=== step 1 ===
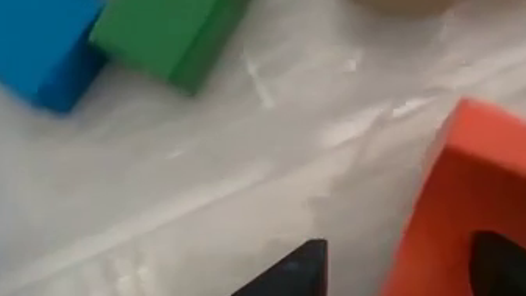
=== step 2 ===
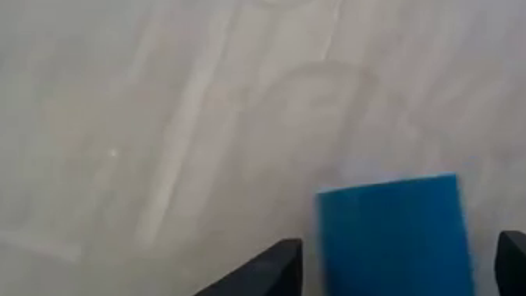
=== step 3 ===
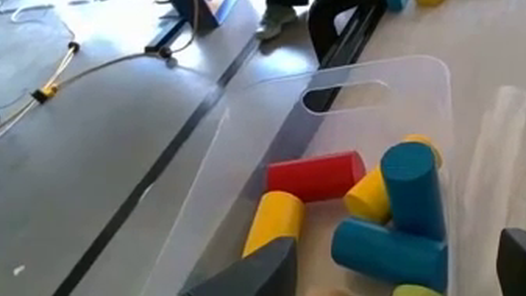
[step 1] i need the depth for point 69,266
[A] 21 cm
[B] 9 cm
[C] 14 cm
C
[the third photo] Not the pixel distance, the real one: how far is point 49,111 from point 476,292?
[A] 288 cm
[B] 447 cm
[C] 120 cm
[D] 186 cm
A
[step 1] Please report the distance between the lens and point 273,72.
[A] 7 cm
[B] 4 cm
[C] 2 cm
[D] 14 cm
D
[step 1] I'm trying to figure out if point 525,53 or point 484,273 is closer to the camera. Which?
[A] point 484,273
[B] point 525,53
A
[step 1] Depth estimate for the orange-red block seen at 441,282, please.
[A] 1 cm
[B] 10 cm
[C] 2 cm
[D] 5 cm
B
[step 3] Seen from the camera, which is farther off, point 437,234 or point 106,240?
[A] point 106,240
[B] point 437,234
A
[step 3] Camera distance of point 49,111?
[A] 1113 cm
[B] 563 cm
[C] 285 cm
C
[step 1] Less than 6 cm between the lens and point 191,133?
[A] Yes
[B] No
B
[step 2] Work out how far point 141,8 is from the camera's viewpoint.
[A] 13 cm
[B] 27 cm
A
